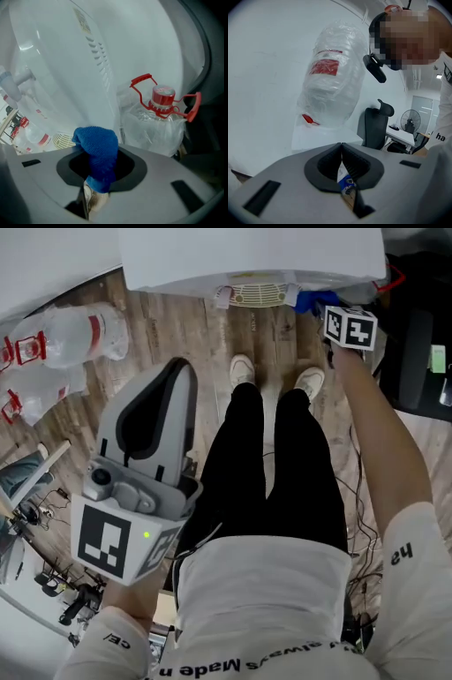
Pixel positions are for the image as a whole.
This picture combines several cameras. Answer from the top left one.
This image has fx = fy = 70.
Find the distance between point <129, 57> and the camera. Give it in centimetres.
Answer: 21.7 cm
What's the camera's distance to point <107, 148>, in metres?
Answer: 0.072 m
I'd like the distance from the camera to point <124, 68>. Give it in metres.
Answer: 0.249 m
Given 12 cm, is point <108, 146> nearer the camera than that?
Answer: yes
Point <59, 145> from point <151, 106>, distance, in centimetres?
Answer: 32.2 cm
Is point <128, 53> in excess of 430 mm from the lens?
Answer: no
